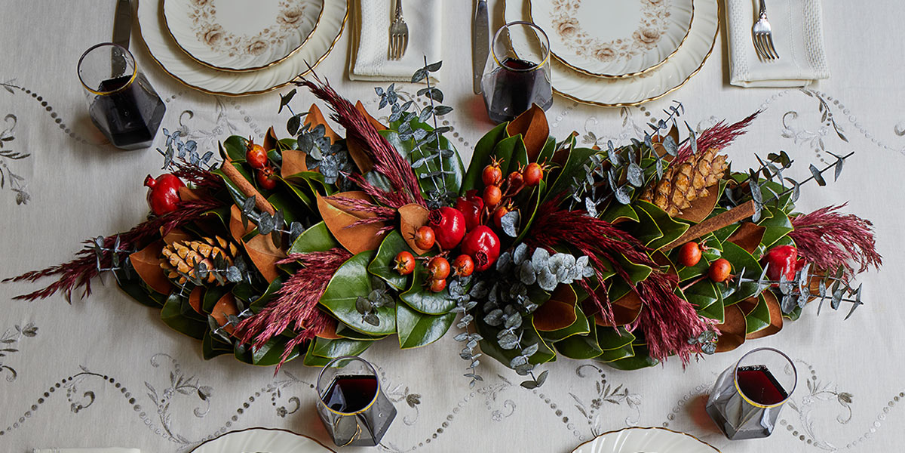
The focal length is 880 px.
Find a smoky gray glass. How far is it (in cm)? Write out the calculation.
Pixel: (353, 402)
Edges: (336, 358), (369, 445)
Apparent size = √((369 - 336)² + (445 - 358)²) = 93 px
Real size ≈ 10.3 cm
Distance from the camera = focal length × real size / apparent size = 880 × 10.3 / 93 = 97.5 cm
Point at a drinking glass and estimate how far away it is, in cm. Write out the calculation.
Pixel: (119, 96)
Edges: (93, 46), (146, 146)
Apparent size = √((146 - 93)² + (146 - 46)²) = 113 px
Real size ≈ 14.1 cm
Distance from the camera = focal length × real size / apparent size = 880 × 14.1 / 113 = 109.8 cm
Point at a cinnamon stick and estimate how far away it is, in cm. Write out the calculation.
Pixel: (714, 223)
Edges: (661, 249), (753, 205)
Apparent size = √((753 - 661)² + (249 - 205)²) = 102 px
Real size ≈ 10.6 cm
Distance from the camera = focal length × real size / apparent size = 880 × 10.6 / 102 = 91.5 cm
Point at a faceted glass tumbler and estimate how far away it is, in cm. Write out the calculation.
Pixel: (752, 393)
Edges: (722, 430), (784, 354)
Apparent size = √((784 - 722)² + (430 - 354)²) = 98 px
Real size ≈ 10.8 cm
Distance from the camera = focal length × real size / apparent size = 880 × 10.8 / 98 = 97.0 cm
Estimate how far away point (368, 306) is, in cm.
92.2
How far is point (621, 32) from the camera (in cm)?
114.8
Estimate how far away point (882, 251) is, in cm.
106.5
